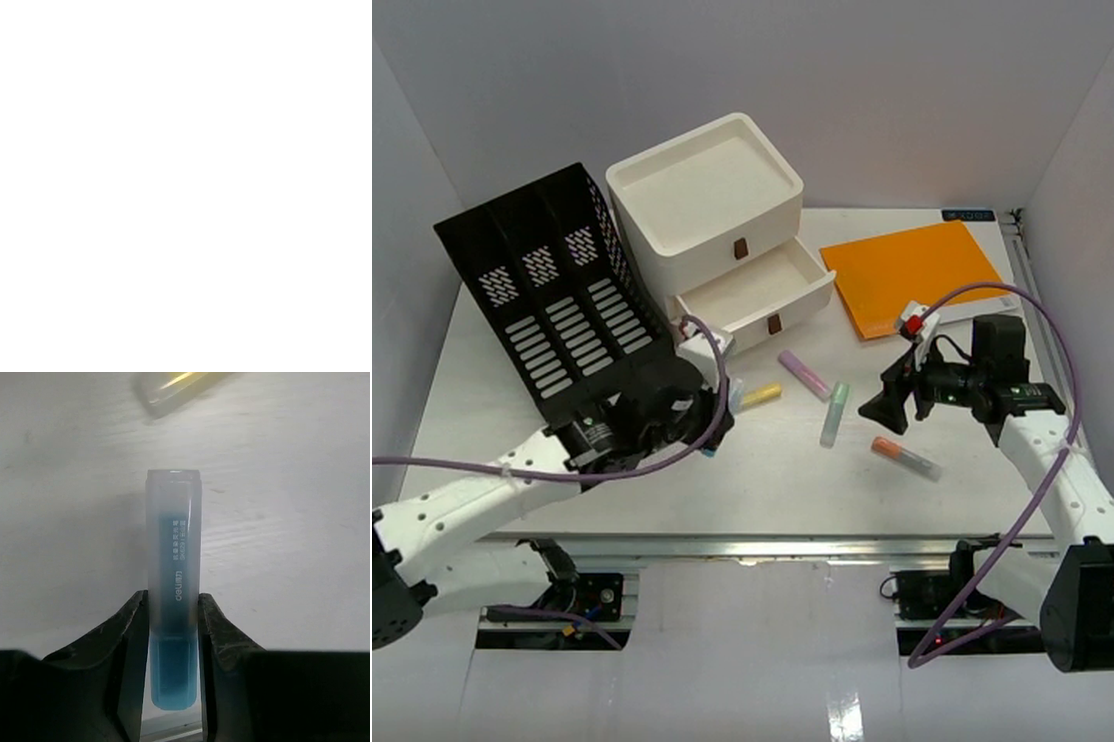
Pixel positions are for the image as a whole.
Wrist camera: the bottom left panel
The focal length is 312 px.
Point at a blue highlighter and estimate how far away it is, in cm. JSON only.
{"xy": [173, 546], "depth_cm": 13.1}
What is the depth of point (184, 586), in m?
0.14
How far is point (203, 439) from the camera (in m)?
0.18
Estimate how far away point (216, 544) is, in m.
0.20
